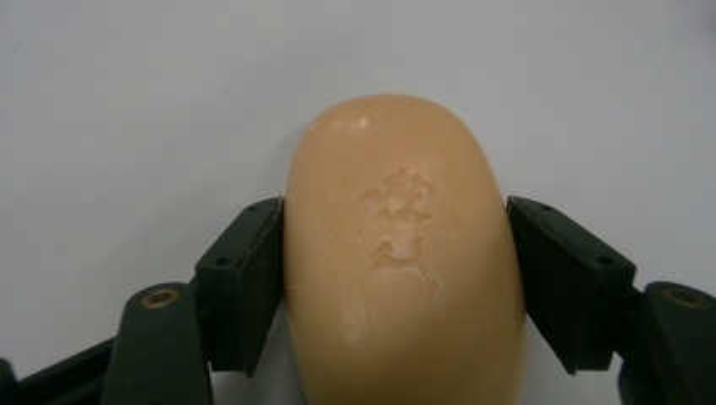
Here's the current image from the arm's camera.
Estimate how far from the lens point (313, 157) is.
approx. 8.8 centimetres

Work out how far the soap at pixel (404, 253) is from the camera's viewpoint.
approx. 7.4 centimetres

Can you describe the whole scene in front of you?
A smooth, rounded, peach-orange object that looks like a bar of soap sits between my two dark gripper fingers. Its upper face has some worn, engraved markings. The surface behind it is plain and pale grey.

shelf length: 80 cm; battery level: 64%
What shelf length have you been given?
80 cm

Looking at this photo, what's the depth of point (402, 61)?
approx. 13.8 centimetres

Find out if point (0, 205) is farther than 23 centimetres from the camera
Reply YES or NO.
NO

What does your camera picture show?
It shows a peach-orange, soap-like bar with engraved marks between two dark gripper fingers, against a plain light grey surface.

